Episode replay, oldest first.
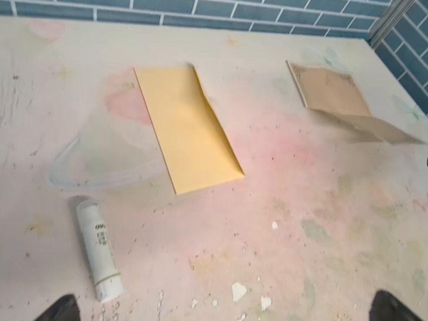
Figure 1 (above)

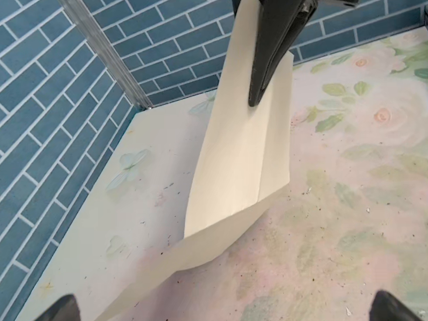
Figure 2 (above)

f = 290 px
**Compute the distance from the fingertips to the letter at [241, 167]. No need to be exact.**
The separation between the fingertips and the letter at [241, 167] measures 5 inches.

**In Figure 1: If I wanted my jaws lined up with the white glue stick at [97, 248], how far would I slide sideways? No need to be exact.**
Measured sideways from the fingers, the position of the white glue stick at [97, 248] is 5 inches left.

